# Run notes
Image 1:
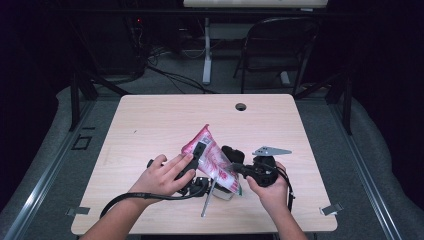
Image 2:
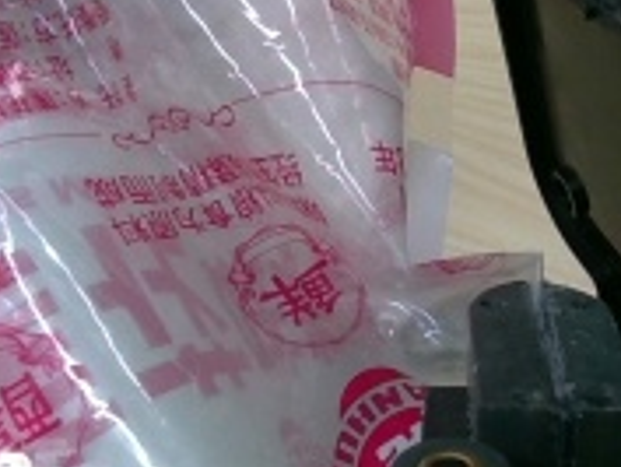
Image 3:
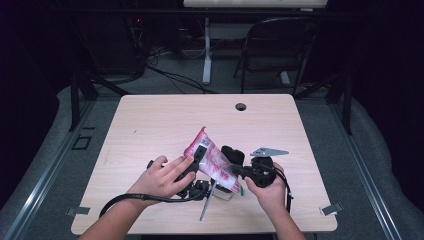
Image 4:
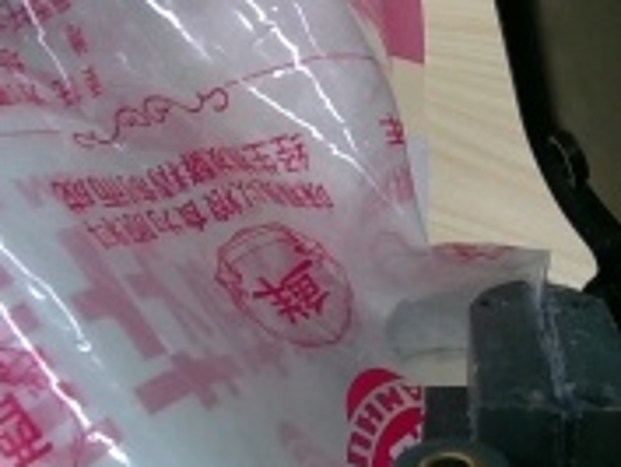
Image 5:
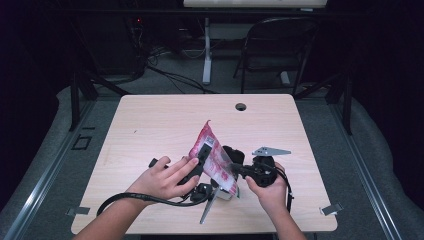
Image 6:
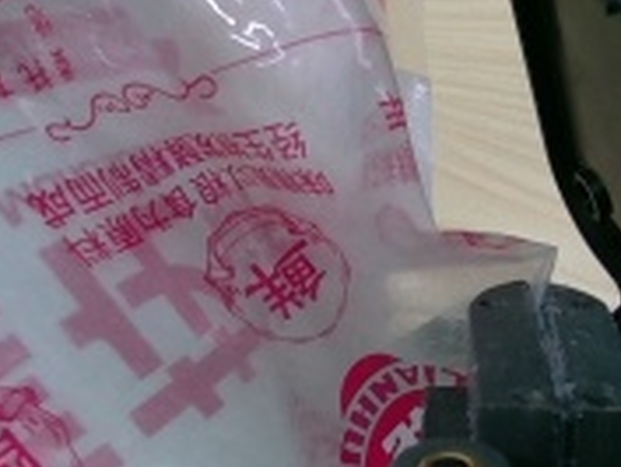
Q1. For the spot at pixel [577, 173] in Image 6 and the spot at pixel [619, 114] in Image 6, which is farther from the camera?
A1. the spot at pixel [577, 173] in Image 6

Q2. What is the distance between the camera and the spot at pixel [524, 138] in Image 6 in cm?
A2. 31.3 cm

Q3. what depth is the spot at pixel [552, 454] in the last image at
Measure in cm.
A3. 7.6 cm

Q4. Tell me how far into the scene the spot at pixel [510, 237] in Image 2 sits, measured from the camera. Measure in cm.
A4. 27.8 cm

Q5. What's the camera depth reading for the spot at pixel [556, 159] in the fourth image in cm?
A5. 13.4 cm

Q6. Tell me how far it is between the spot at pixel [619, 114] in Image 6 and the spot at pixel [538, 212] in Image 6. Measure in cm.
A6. 18.0 cm

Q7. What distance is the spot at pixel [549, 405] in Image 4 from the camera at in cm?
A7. 7.6 cm

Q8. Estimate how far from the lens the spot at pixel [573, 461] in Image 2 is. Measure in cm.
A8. 7.5 cm

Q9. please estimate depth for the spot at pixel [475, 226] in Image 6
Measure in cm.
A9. 29.3 cm

